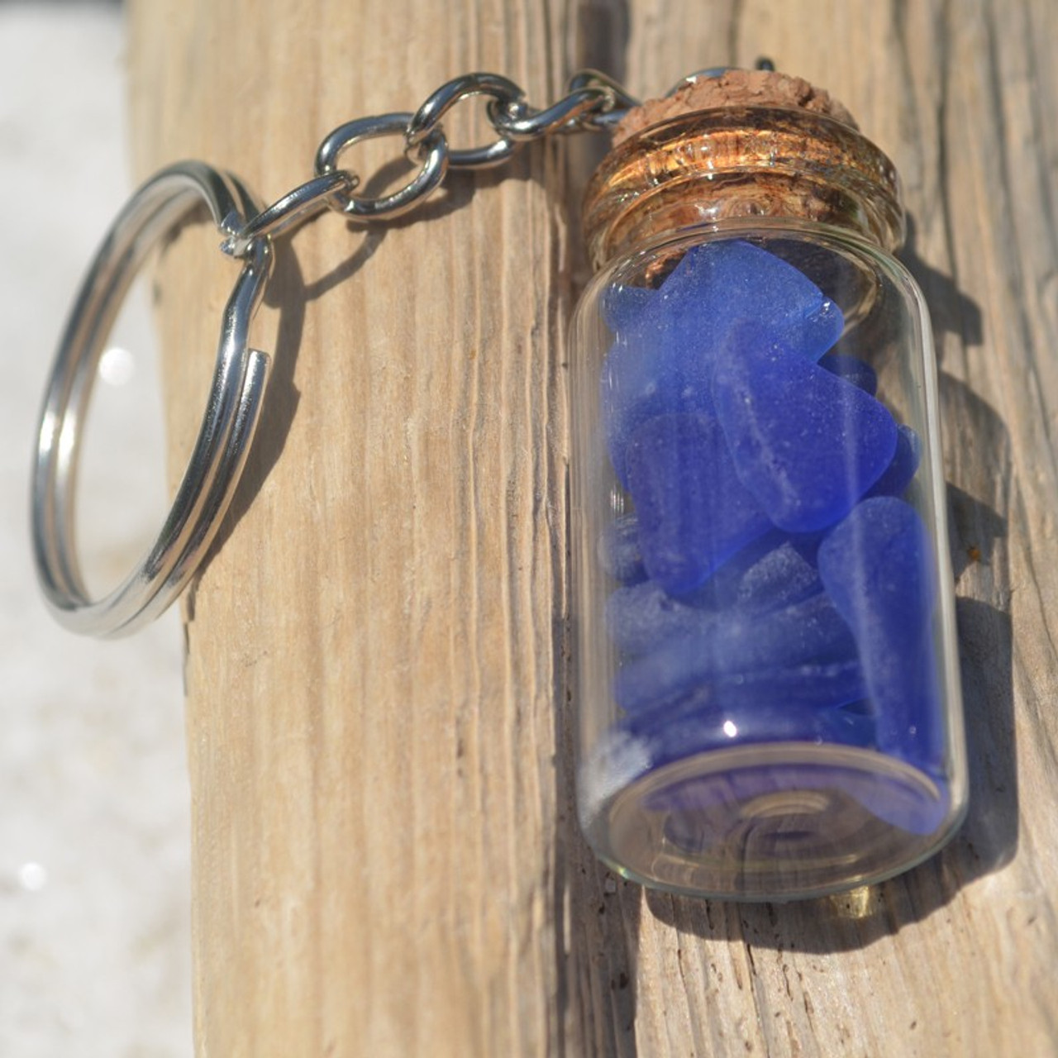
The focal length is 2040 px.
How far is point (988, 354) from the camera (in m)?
0.14
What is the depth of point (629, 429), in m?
0.12
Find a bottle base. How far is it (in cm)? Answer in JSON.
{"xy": [771, 822], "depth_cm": 11.5}
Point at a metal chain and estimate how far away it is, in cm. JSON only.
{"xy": [434, 150], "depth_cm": 13.2}
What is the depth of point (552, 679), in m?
0.12
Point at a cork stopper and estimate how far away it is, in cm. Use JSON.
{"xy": [740, 165], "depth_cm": 12.1}
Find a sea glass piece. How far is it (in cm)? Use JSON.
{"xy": [891, 619], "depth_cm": 11.2}
